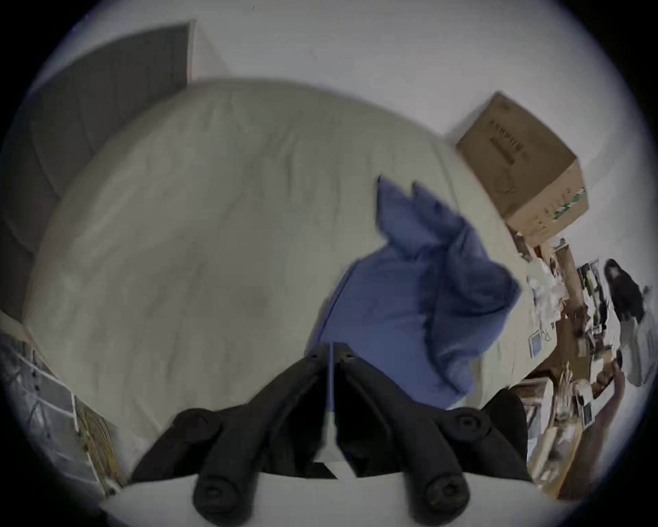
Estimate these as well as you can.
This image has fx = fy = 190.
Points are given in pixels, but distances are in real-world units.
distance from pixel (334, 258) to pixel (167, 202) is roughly 290 mm
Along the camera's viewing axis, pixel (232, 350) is 187 mm out.
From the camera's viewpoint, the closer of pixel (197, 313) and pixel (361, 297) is pixel (197, 313).
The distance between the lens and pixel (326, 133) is 445 mm.
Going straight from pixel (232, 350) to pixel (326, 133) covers 524 mm.
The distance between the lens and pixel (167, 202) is 235 mm.
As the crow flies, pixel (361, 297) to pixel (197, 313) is 210 mm.
